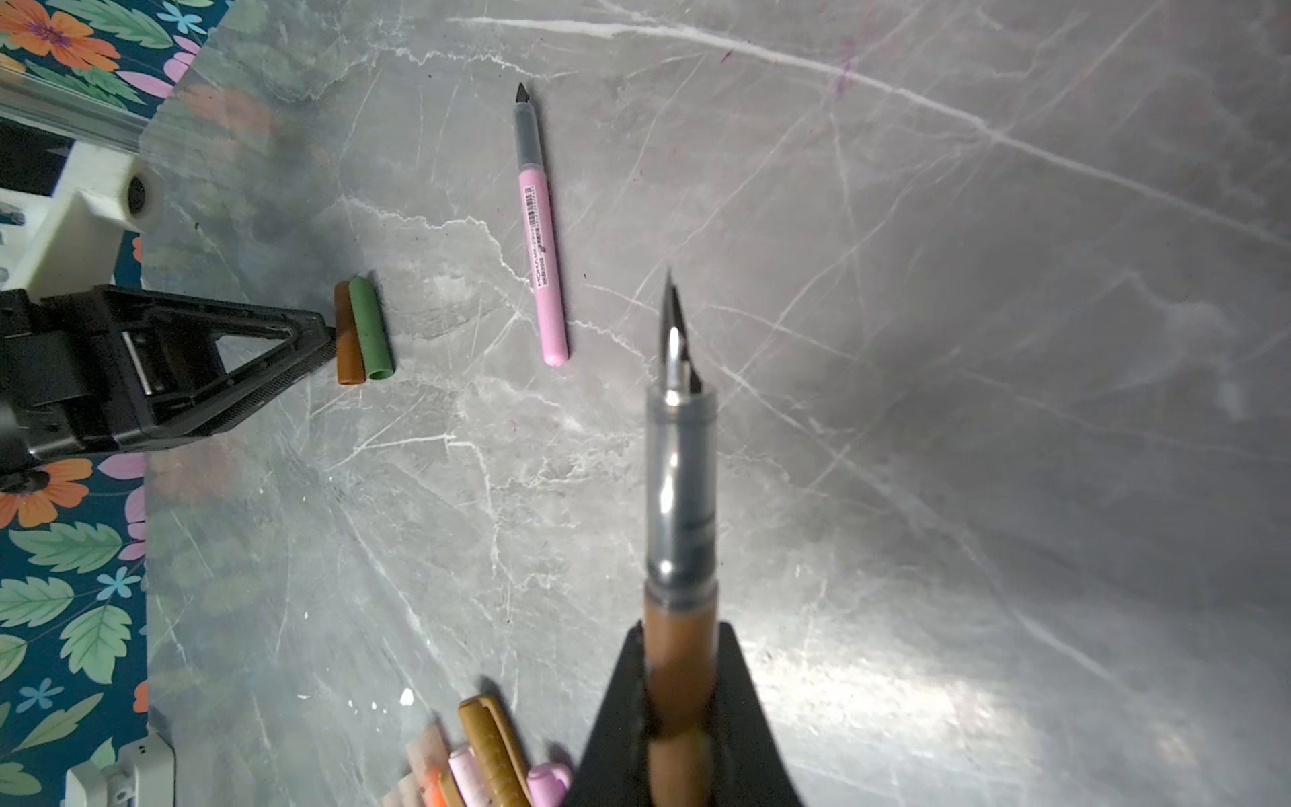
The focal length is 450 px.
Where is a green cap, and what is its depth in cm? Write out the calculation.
Position in the image: (378, 362)
Opposite edges: (357, 277), (382, 379)
Size in pixels = √((382 - 357)² + (379 - 277)²) = 105 px
Actual size ≈ 5.8 cm
Depth = focal length · actual size / size in pixels = 450 · 5.8 / 105 = 24.9 cm
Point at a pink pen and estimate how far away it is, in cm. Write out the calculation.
Position in the image: (535, 197)
Opposite edges: (521, 83), (555, 366)
Size in pixels = √((555 - 521)² + (366 - 83)²) = 285 px
Actual size ≈ 12.4 cm
Depth = focal length · actual size / size in pixels = 450 · 12.4 / 285 = 19.6 cm
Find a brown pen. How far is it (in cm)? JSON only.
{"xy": [678, 623], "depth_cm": 6.6}
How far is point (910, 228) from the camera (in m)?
0.133
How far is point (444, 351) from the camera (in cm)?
23.8
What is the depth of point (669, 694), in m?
0.068
